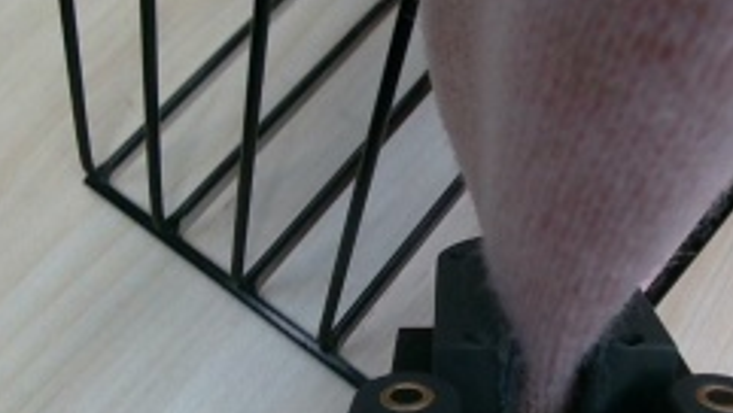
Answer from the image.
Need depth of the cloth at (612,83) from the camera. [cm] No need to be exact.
The cloth at (612,83) sits about 6 cm away.
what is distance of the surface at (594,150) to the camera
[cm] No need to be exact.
It's roughly 6 cm from the lens.
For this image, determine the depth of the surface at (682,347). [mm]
186 mm, roughly.
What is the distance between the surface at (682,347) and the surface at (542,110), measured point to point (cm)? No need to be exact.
Around 15 cm.
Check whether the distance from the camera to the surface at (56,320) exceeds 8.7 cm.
Yes
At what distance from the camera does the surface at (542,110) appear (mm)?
Its depth is about 65 mm.
